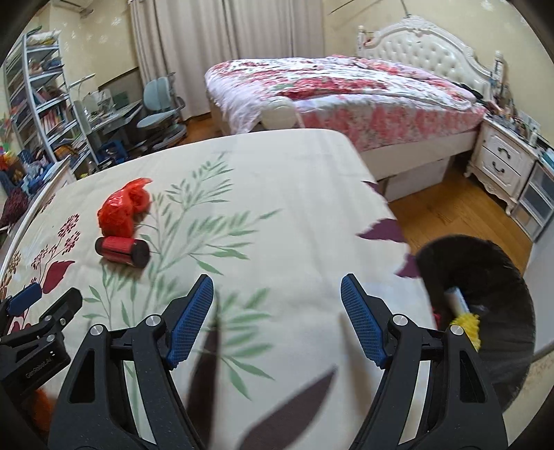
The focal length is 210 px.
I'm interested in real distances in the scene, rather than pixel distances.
* **pixel (320,62) distance from pixel (317,82):** 64.3 inches
* **pixel (108,140) farther than pixel (304,320) by:** 57.8 inches
* **d_depth(pixel (317,82), pixel (233,172)):** 12.2 inches
* **pixel (447,156) compared to pixel (306,328), nearer:** Pixel (306,328)
* **3D dist pixel (108,140) to pixel (447,156):** 114.7 inches
* **camera range to pixel (320,62):** 65.3 inches
* **measured distance pixel (233,172) to pixel (306,328):** 7.4 inches
